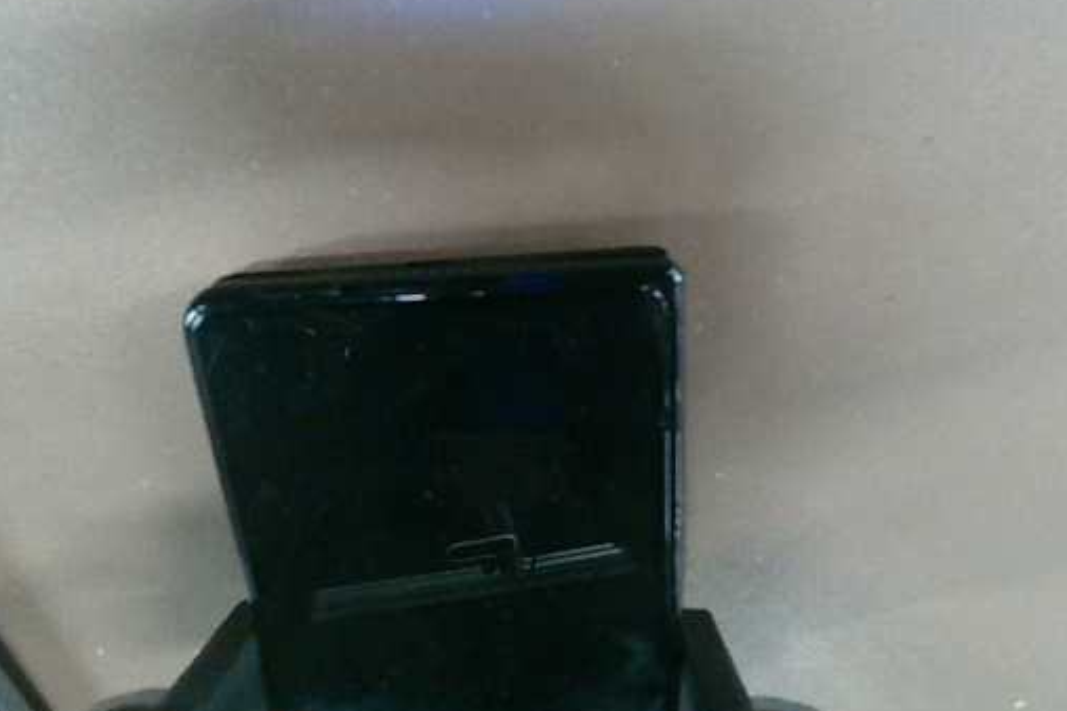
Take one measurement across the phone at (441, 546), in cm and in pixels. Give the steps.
Physical size ≈ 6.9 cm
Edges: (241, 549), (679, 544)
Size in the image = √((679 − 241)² + (549 − 544)²) = 438 px
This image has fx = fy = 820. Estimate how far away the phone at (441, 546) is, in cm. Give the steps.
Depth = focal length × physical size ÷ size in the image = 820 × 6.9 ÷ 438 = 12.9 cm
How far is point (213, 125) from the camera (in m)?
0.119
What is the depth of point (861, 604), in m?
0.158
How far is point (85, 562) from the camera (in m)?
0.153
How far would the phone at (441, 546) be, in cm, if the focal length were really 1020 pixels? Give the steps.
Depth = focal length × physical size ÷ size in the image = 1020 × 6.9 ÷ 438 = 16.1 cm
